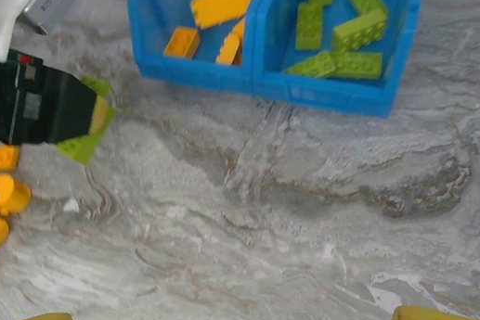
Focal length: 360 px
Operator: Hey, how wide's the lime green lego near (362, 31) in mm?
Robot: About 36 mm
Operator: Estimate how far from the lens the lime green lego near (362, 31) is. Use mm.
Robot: About 443 mm
